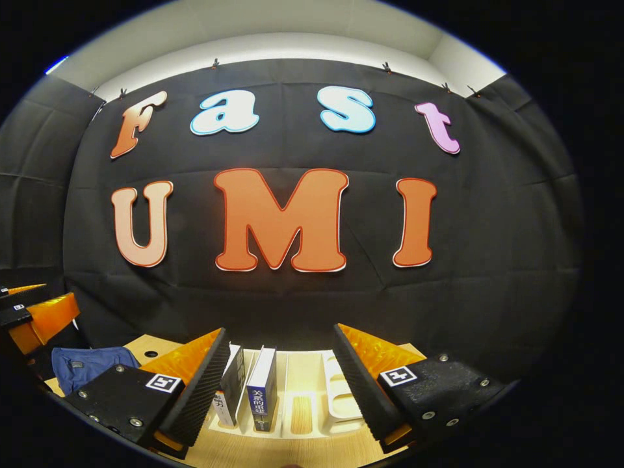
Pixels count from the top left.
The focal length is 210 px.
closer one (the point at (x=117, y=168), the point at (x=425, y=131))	point at (x=117, y=168)
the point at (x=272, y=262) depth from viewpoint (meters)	0.547
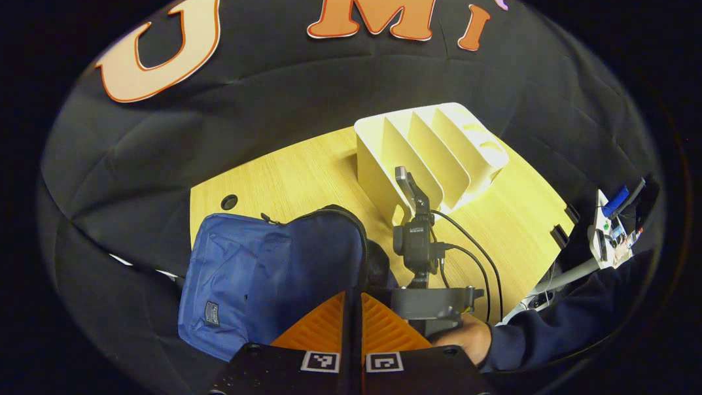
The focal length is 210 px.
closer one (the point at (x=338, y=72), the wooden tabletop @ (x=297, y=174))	point at (x=338, y=72)
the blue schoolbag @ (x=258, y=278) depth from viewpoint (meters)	0.309
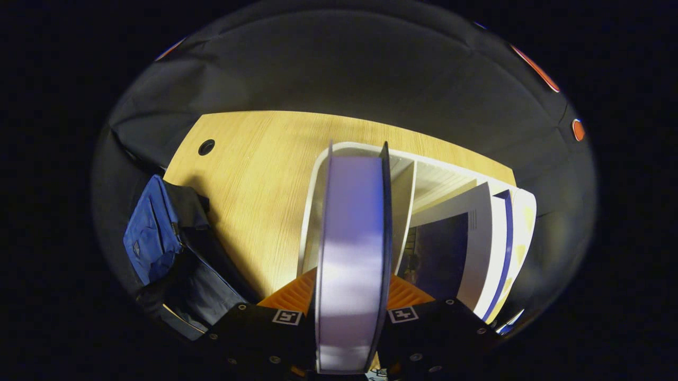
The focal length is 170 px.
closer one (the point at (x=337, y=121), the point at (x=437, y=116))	point at (x=437, y=116)
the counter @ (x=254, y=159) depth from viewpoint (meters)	0.320
